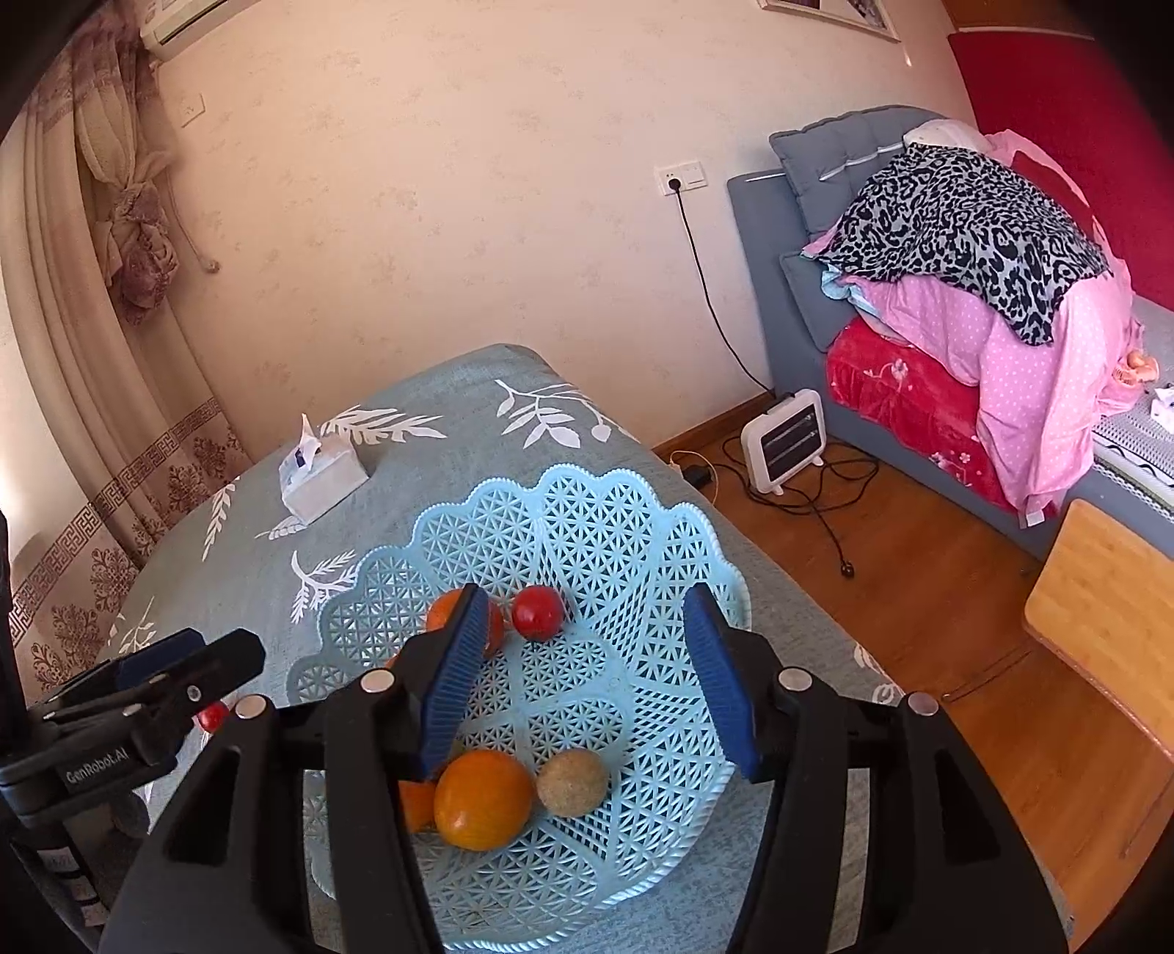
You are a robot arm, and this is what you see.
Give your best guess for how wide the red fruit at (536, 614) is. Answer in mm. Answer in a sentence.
To grasp the red fruit at (536, 614), the gripper must open about 25mm.
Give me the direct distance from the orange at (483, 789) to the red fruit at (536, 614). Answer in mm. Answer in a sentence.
The segment joining the orange at (483, 789) and the red fruit at (536, 614) has a length of 88mm.
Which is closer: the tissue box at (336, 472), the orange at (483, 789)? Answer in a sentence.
Looking at the tissue box at (336, 472) and the orange at (483, 789), what sits nearer the lens is the orange.
